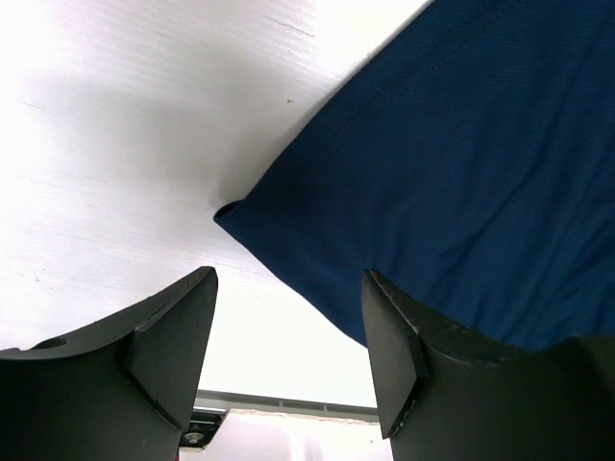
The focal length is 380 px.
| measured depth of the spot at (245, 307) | 272 mm. |
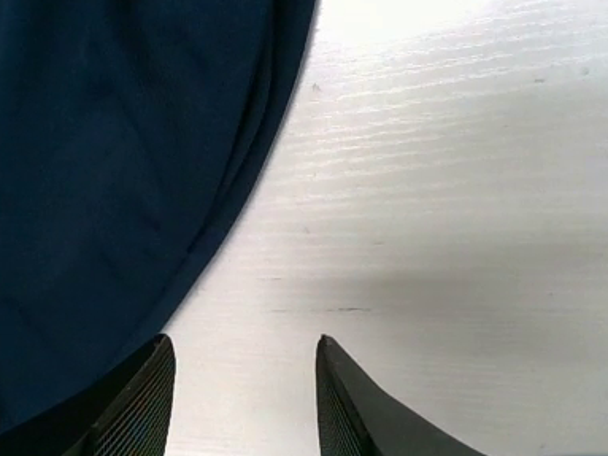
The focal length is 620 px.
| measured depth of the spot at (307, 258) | 228 mm. |
